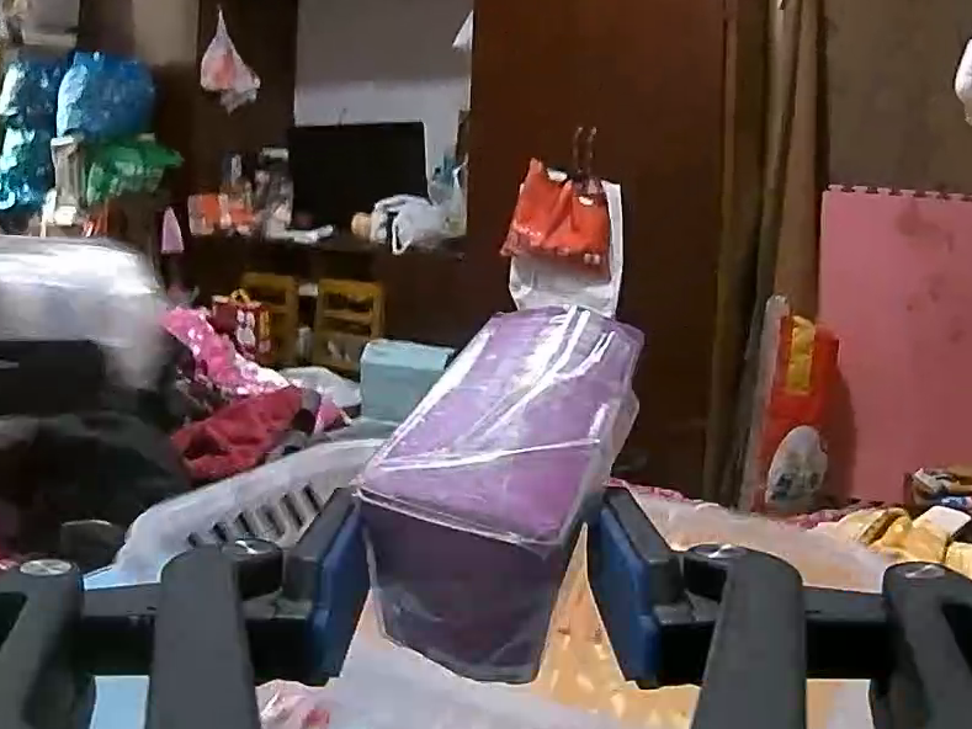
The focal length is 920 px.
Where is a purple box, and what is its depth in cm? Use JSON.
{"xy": [474, 499], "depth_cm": 12.3}
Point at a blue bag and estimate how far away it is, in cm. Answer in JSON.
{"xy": [105, 92], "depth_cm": 312.9}
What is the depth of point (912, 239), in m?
2.557
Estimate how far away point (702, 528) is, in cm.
40.3
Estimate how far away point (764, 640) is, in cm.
7.9
